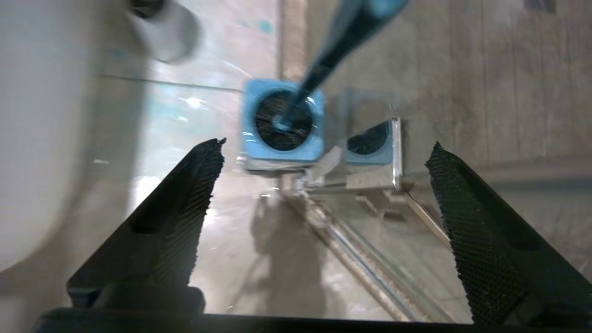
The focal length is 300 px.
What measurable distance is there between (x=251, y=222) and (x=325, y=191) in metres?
0.170

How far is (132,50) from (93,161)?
192 millimetres

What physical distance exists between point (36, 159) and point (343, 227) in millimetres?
441

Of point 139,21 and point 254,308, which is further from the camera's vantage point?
point 254,308

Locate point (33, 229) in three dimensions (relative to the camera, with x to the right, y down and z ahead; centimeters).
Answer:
(-35.1, 8.0, 39.4)

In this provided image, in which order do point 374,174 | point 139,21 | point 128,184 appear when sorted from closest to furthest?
1. point 374,174
2. point 139,21
3. point 128,184

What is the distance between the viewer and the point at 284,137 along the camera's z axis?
37.3 cm

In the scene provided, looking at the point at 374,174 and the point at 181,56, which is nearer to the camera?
the point at 374,174

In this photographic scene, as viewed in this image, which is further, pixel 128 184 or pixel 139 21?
pixel 128 184

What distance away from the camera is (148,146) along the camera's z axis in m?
0.482

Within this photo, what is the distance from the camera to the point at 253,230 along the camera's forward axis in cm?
51.3

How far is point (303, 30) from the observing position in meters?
0.525

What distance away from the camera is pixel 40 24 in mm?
340

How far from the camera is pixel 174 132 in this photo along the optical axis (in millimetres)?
494

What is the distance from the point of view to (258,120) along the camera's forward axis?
0.368 metres

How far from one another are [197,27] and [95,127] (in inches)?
9.45

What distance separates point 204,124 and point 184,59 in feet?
0.385

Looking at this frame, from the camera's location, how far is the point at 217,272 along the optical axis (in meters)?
0.490

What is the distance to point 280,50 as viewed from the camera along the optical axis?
1.797 ft

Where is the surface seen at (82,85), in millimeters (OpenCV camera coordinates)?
(-325, -127, 447)

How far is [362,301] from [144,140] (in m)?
0.474

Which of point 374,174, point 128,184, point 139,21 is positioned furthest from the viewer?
point 128,184

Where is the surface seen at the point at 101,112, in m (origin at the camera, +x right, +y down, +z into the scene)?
(-0.311, -0.090, 0.469)
